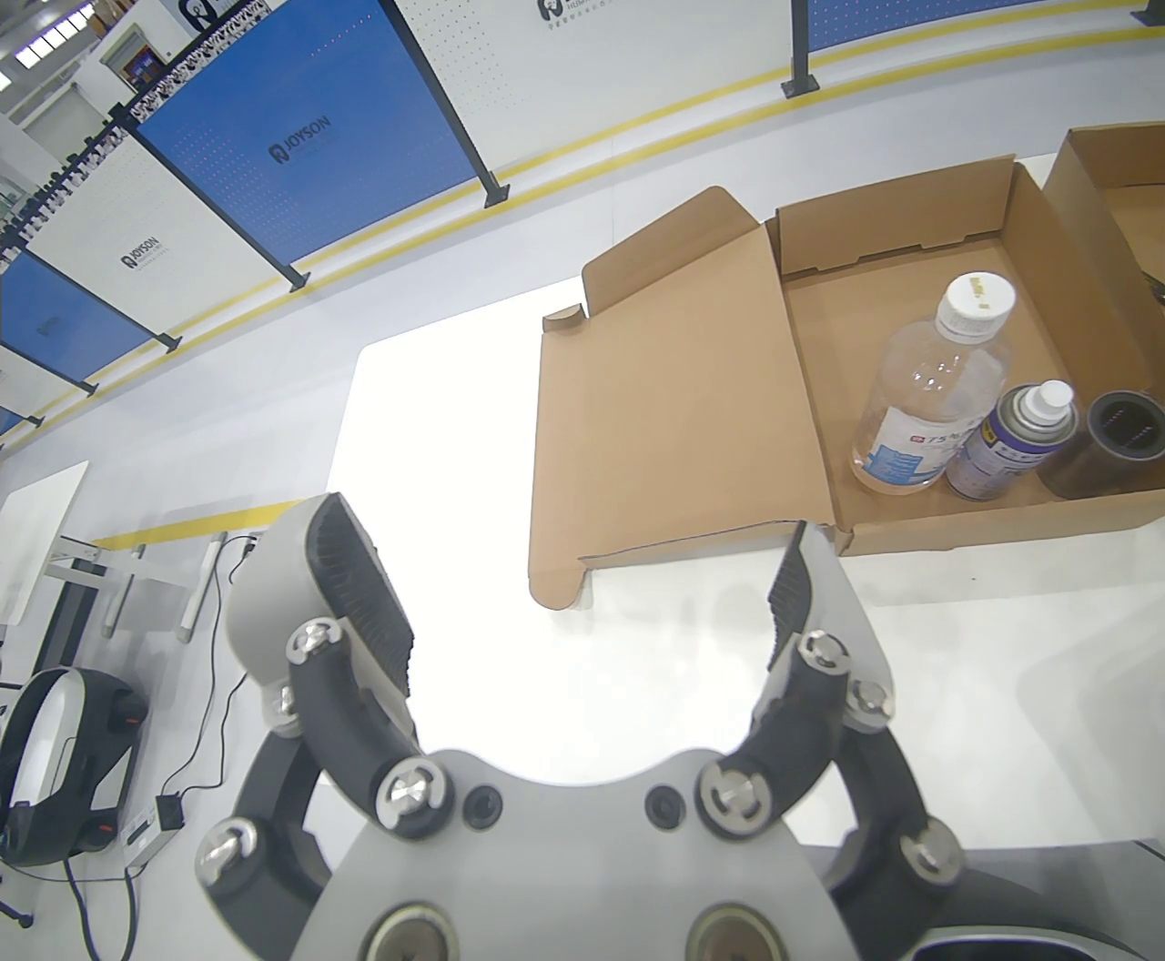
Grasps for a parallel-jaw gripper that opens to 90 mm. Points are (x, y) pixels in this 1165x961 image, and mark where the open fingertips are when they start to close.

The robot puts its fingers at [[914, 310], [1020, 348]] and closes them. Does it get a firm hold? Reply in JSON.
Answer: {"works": true}

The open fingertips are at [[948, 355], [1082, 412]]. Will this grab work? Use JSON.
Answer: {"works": false, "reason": "finger_hits_object"}

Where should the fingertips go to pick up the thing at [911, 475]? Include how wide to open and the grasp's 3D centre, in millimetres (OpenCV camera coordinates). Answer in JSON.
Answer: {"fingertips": [[878, 328], [1041, 358]], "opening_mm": 78, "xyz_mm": [202, -83, 218]}

